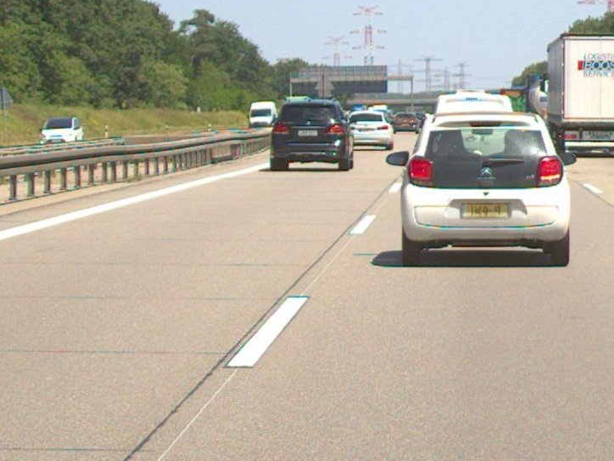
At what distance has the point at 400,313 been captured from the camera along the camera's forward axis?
21615mm

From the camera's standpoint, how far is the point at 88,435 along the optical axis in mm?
13789

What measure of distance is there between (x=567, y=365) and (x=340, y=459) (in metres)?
4.86

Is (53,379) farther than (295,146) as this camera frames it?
No

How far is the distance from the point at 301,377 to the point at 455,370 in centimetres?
94

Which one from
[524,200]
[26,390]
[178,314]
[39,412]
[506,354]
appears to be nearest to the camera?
[39,412]

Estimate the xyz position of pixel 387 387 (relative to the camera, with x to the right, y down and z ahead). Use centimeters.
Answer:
(44, 85, 1607)

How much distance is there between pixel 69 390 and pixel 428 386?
1951 mm

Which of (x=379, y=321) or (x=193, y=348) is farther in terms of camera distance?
(x=379, y=321)

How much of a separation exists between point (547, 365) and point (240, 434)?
13.4 feet

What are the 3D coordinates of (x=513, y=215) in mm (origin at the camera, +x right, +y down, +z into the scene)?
(1842, -131, 25940)

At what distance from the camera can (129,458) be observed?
12832 millimetres

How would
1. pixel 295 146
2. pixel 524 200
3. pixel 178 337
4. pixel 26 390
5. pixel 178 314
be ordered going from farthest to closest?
pixel 295 146 > pixel 524 200 > pixel 178 314 > pixel 178 337 > pixel 26 390

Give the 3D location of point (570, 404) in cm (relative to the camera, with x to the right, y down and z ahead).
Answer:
(136, 90, 1513)

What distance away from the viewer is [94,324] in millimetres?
20286

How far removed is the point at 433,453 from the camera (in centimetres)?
1299

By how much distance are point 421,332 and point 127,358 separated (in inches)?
106

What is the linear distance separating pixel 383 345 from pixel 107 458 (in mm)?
6292

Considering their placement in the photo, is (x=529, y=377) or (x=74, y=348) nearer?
(x=529, y=377)

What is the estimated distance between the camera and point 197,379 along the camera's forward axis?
54.4 feet

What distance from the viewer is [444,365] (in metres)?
17.4

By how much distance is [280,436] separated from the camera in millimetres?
13640

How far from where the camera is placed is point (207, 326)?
20.4 m
